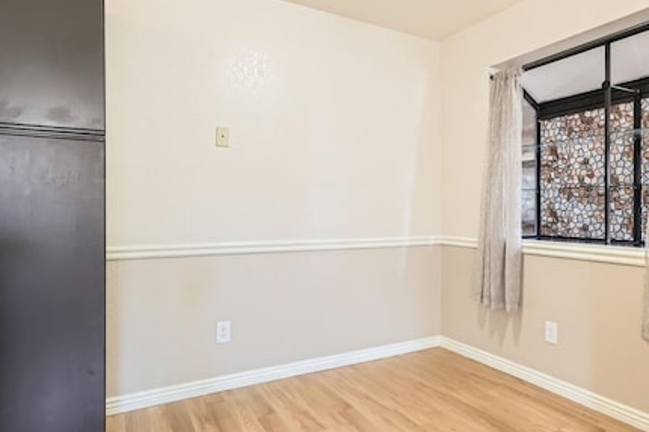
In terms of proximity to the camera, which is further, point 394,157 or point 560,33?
point 394,157

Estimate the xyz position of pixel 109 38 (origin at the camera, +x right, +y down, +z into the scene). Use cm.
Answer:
(-115, -97, 251)

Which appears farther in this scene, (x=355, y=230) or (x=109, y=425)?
(x=355, y=230)

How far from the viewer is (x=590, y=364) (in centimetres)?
226

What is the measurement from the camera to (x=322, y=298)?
9.97 ft

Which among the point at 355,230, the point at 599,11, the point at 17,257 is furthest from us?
the point at 355,230

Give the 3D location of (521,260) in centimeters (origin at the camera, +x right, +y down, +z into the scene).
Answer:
(129, 29, 267)

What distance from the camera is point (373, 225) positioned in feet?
10.5

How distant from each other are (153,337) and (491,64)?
2.79m

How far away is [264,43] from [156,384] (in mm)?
2158

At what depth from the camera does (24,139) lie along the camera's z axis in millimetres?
1841

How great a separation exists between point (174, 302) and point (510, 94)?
2.47 meters

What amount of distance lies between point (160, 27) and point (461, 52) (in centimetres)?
209

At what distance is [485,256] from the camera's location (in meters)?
2.89

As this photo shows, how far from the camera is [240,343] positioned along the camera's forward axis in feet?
9.24

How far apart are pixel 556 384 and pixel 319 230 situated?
5.87 feet

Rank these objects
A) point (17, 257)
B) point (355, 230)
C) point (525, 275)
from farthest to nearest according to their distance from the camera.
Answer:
point (355, 230) > point (525, 275) > point (17, 257)

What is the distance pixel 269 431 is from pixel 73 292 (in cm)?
111

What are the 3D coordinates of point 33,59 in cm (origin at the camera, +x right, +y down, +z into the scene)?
(-111, -61, 184)

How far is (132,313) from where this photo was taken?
2.58 metres

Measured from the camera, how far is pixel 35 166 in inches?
73.1

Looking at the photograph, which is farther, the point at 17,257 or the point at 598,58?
the point at 598,58

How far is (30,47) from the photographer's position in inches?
72.2
